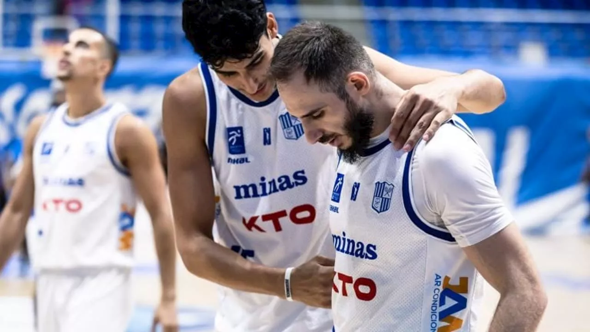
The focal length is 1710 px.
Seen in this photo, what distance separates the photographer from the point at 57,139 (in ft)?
32.5

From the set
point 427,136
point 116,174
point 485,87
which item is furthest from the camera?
point 116,174

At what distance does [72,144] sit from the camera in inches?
387

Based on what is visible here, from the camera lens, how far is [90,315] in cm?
928

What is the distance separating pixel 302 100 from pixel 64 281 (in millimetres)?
5068

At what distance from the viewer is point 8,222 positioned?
391 inches

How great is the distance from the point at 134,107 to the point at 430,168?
1878 centimetres

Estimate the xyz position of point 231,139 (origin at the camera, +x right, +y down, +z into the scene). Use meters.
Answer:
(-0.23, -0.09, 6.20)

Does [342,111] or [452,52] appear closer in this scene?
[342,111]

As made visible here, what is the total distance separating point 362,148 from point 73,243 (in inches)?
194

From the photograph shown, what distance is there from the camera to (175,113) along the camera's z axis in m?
6.13

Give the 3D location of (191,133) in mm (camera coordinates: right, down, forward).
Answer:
(-375, -116, 6155)

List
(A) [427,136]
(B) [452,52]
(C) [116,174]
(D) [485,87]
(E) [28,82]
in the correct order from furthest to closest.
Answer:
(B) [452,52], (E) [28,82], (C) [116,174], (D) [485,87], (A) [427,136]

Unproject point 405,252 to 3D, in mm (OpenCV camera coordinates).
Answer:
(306, 240, 4714)

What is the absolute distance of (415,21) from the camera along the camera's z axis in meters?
29.9

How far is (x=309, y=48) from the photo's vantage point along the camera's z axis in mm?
4714

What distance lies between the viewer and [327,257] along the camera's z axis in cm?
611

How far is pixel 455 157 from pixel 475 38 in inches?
1003

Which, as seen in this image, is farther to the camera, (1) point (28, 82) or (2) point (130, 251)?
(1) point (28, 82)

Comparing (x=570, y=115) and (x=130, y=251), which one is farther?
(x=570, y=115)

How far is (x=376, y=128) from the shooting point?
482 centimetres

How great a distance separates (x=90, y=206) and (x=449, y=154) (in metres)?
5.46

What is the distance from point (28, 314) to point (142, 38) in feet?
47.2
